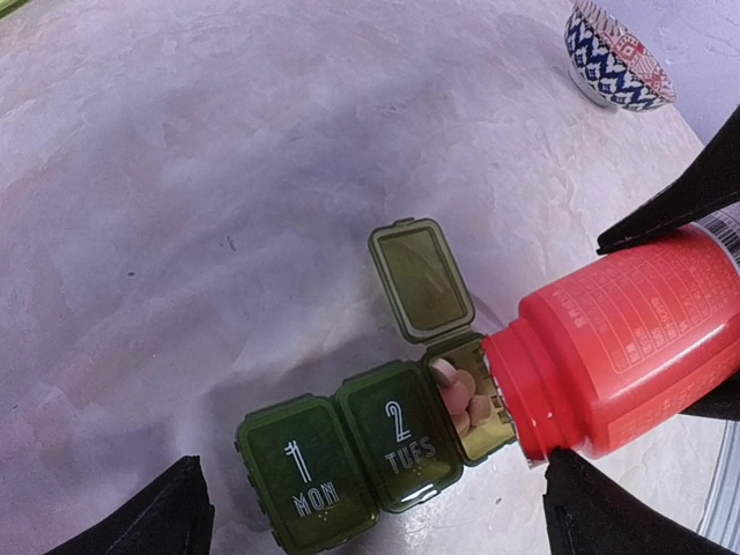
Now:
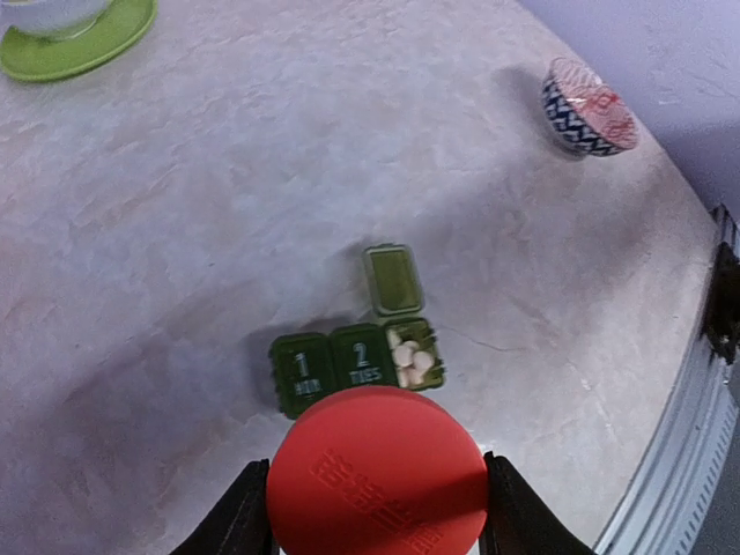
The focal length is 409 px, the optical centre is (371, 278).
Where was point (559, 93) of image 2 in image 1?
[591, 32]
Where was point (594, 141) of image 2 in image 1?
[636, 91]
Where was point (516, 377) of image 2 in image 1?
hidden
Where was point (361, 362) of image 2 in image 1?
[400, 434]
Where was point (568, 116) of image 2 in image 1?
[604, 60]
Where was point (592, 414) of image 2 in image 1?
[670, 430]
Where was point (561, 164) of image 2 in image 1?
[593, 120]
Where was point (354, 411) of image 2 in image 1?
moved
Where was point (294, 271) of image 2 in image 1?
[267, 275]
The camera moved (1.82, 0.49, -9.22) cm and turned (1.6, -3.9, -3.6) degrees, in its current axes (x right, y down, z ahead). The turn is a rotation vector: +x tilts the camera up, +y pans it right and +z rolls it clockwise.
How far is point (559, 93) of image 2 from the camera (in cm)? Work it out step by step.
Same point in image 1: (591, 32)
Lens distortion: too large to triangulate
Depth by eye ≈ 31.5 cm
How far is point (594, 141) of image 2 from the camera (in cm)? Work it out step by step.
Same point in image 1: (636, 91)
Lens distortion: too large to triangulate
Depth by eye ≈ 31.7 cm
